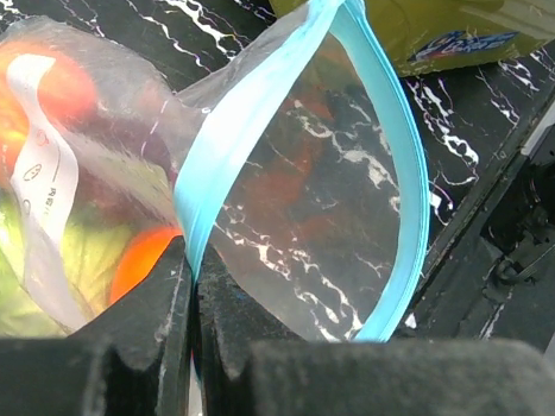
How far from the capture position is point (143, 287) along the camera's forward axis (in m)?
0.103

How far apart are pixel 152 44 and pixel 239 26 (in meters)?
0.091

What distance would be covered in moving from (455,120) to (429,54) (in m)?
0.119

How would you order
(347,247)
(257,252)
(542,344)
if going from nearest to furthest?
(257,252) → (347,247) → (542,344)

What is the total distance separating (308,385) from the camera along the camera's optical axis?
3.4 centimetres

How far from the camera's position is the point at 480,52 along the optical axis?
0.517 m

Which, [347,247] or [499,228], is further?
[499,228]

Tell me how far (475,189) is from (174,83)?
31.3cm

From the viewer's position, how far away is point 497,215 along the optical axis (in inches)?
20.86

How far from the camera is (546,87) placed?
649mm

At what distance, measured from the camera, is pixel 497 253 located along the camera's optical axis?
51.7 centimetres

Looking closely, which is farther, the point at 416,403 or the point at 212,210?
the point at 212,210

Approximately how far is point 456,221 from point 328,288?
0.161 metres

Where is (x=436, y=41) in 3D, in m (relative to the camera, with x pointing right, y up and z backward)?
(0.127, 0.136, -0.435)

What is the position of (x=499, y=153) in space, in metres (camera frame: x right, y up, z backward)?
(0.228, 0.057, -0.570)

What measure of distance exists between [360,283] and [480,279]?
0.425 feet

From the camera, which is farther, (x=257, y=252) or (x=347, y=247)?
(x=347, y=247)

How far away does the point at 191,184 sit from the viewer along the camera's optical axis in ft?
0.395

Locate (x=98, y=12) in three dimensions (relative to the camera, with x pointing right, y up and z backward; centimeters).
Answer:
(-15.2, 16.7, -41.4)

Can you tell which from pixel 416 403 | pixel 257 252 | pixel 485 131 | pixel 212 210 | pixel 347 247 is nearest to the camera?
pixel 416 403

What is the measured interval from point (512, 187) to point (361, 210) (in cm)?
19.1

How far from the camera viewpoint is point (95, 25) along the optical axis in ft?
1.339

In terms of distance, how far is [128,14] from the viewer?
0.426 metres
